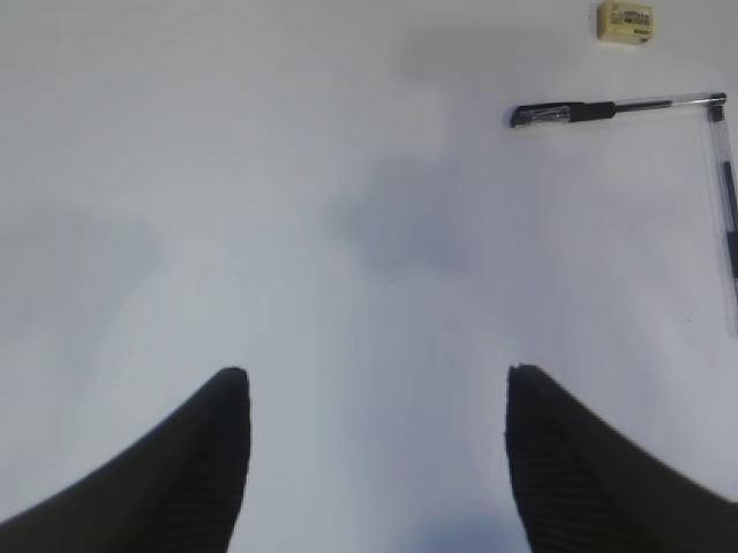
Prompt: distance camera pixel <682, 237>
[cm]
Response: 36 cm

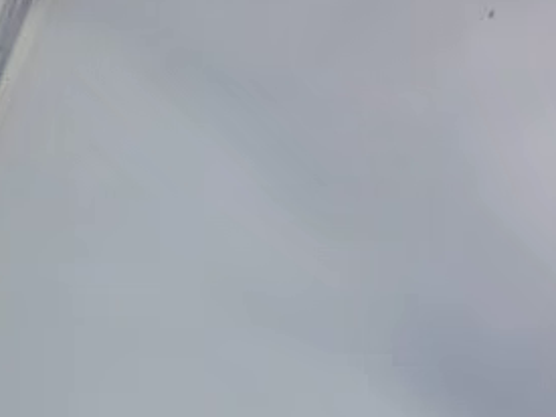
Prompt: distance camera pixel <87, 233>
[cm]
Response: 33 cm

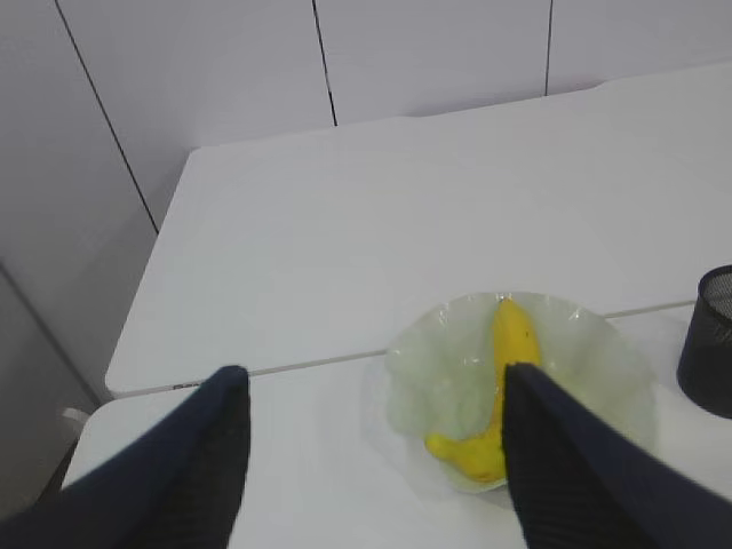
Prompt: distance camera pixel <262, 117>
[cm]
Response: 104 cm

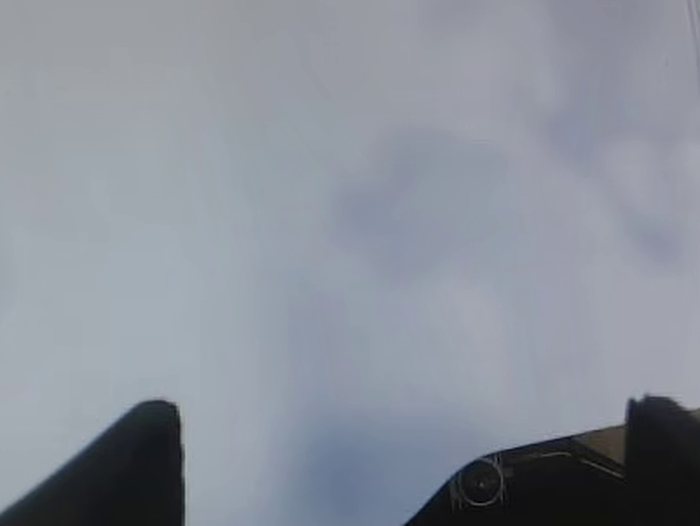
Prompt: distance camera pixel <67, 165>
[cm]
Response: 36 cm

